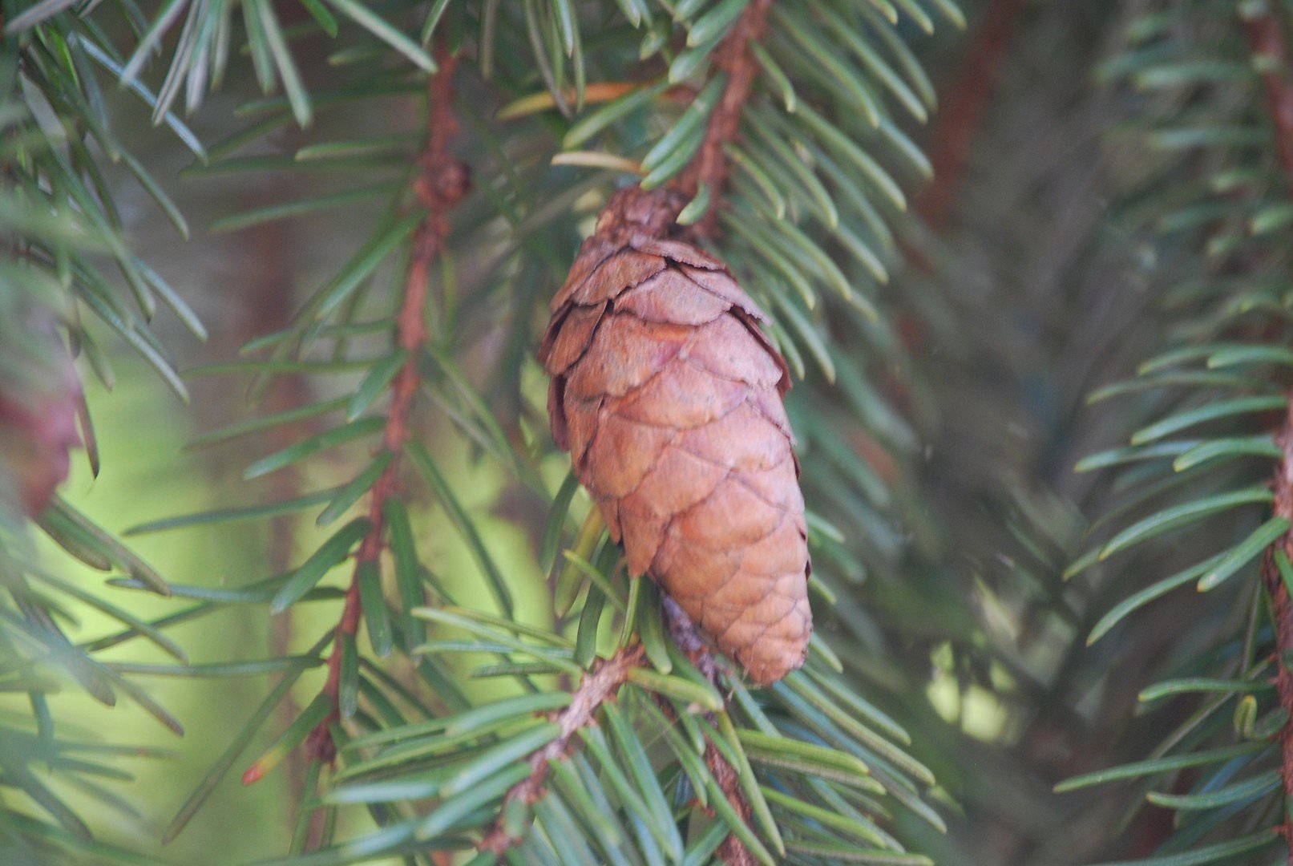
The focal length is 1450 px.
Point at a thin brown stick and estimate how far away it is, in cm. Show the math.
Pixel: (410, 336)
Edge pixels: (327, 760), (441, 42)
Span in the image = sqrt((441 - 327)**2 + (760 - 42)**2) = 727 px
Real span ~ 7.9 cm
Depth = focal length * real span / span in the image = 1450 * 7.9 / 727 = 15.8 cm
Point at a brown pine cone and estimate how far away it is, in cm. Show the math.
Pixel: (683, 432)
Edge pixels: (605, 211), (776, 680)
Span in the image = sqrt((776 - 605)**2 + (680 - 211)**2) = 499 px
Real span ~ 4.3 cm
Depth = focal length * real span / span in the image = 1450 * 4.3 / 499 = 12.5 cm
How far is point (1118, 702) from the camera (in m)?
0.175
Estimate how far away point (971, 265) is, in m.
0.202
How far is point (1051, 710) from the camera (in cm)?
18.2
